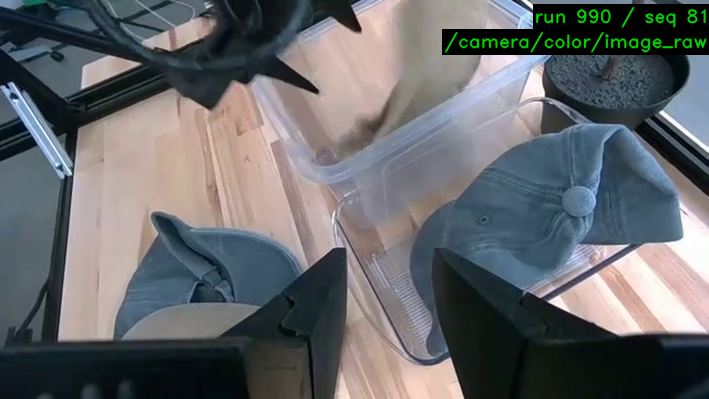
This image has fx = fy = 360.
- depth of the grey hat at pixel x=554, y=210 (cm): 21.4
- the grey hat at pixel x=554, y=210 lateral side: right
